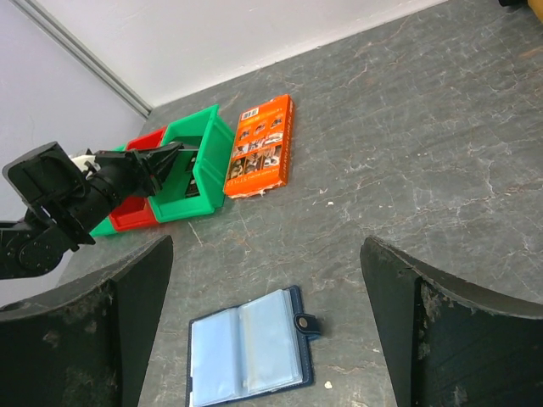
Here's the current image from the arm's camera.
How far is it from the fingertips to the green plastic bin at [217, 143]?
Answer:
404 mm.
